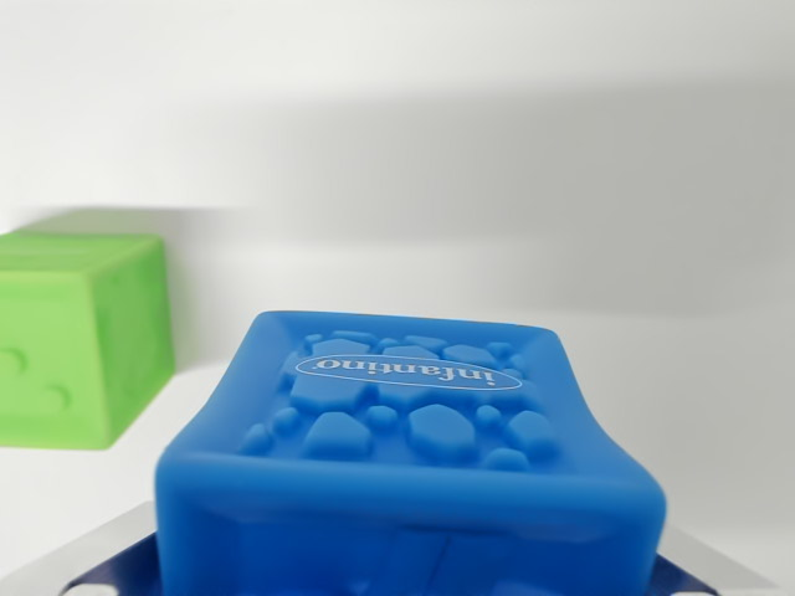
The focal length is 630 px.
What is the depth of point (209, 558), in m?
0.073
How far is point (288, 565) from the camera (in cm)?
7.3
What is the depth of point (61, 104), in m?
0.210
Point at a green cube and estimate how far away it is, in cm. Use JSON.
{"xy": [87, 354], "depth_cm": 18.3}
